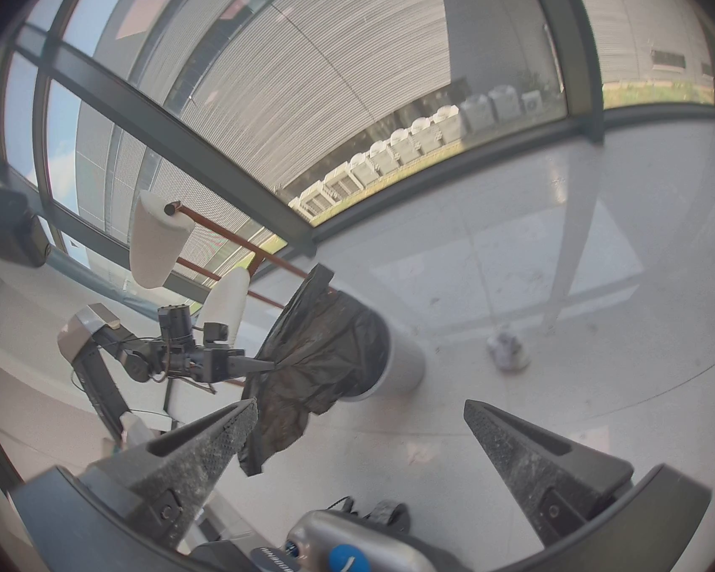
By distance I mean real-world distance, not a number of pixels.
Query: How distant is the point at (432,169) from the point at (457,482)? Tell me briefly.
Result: Roughly 1.077m in a straight line.
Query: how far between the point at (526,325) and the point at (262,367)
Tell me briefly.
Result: I get 0.601m.
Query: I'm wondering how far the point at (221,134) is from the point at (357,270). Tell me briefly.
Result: Best guess: 0.903m.
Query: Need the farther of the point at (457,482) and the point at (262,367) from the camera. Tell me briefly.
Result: I think the point at (457,482).
